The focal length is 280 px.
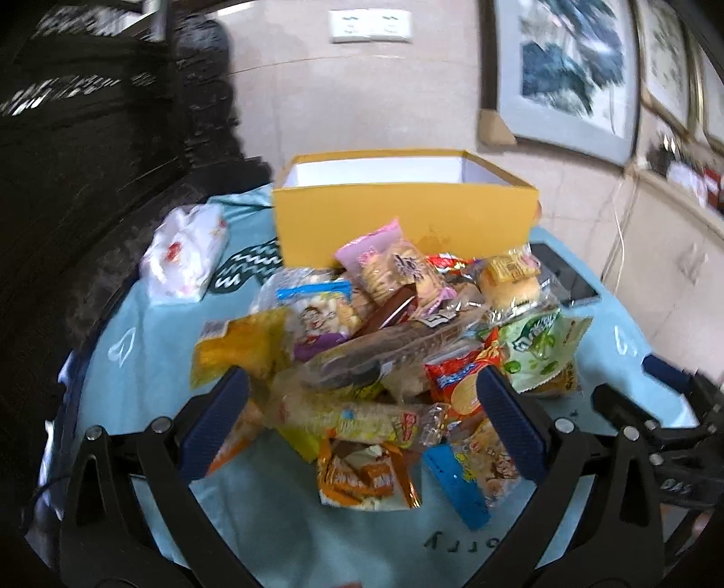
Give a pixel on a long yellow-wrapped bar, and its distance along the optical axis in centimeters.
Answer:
(348, 418), 16.3 centimeters

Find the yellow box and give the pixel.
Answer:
(407,212)

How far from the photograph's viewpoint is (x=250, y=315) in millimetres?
221

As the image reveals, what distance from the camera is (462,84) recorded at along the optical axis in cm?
50.1

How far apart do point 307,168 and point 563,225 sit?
821 mm

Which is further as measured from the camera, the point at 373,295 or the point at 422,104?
the point at 422,104

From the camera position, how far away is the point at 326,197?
0.923 feet

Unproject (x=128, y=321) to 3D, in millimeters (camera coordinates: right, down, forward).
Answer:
(-291, 41, 255)

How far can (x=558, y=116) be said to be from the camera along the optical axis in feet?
1.664

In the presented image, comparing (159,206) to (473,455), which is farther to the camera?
(159,206)

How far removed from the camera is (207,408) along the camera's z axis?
0.071 meters

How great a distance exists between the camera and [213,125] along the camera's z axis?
0.446 meters

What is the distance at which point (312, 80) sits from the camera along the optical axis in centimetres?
48.3

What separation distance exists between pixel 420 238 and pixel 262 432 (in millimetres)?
261

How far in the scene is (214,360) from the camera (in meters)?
0.199

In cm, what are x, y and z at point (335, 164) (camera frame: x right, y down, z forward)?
(-4.6, -22.3, 46.5)

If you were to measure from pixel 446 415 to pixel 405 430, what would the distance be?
0.031 m

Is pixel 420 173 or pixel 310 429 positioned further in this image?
pixel 420 173

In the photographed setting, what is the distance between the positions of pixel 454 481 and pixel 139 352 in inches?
12.96
